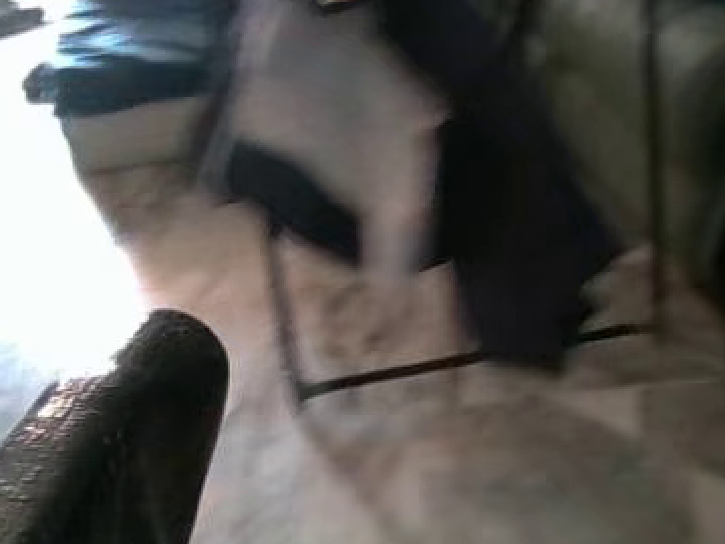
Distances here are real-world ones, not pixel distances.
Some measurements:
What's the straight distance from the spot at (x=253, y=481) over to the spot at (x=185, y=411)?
0.969 m
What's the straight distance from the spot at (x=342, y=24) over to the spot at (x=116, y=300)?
0.990 m
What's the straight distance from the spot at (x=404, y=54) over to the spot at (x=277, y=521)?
0.681 m
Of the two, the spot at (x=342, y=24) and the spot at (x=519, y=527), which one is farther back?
the spot at (x=519, y=527)
